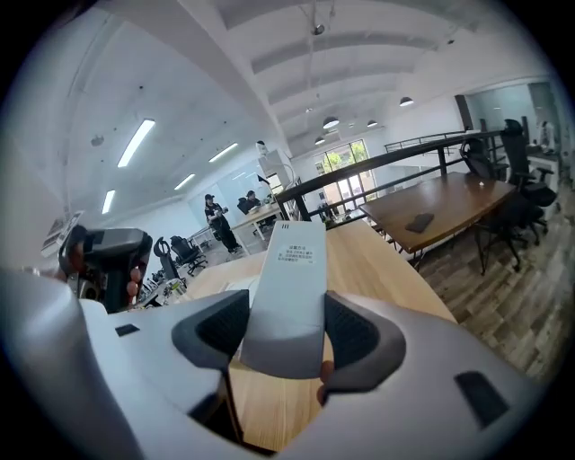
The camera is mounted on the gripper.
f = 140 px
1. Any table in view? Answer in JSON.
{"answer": true}
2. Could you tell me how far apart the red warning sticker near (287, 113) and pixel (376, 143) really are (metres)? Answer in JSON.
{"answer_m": null}
